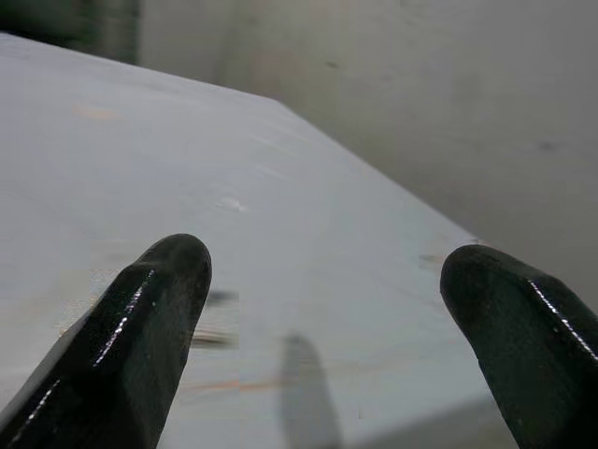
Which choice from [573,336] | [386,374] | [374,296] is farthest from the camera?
[374,296]

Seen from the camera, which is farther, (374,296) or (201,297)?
(374,296)

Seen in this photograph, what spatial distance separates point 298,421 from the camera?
15.1 centimetres

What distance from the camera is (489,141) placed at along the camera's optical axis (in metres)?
0.742

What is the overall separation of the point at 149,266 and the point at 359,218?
31.4cm

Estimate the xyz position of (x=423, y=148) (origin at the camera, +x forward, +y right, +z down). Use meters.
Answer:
(0.788, 0.250, -0.154)

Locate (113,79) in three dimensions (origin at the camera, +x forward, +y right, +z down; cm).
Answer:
(61.8, -31.0, -23.4)

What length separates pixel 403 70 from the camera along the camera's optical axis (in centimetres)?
80.2

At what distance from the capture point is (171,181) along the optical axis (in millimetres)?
321

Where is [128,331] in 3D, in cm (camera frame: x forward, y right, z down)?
(6.2, -2.9, 1.8)

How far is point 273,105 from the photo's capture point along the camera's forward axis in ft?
2.744

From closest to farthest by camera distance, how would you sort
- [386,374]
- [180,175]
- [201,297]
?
[201,297] → [386,374] → [180,175]

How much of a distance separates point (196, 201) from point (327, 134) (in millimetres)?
678

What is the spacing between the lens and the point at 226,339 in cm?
17.7

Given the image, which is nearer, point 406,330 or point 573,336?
point 573,336

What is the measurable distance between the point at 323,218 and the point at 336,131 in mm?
600

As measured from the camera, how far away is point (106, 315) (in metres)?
0.064

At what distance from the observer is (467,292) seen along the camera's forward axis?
9.1 cm

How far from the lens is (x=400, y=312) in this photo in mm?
243

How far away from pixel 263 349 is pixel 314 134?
2.059 ft

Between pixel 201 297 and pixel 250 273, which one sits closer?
pixel 201 297

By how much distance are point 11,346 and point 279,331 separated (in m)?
0.111

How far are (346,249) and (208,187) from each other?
13.1 centimetres
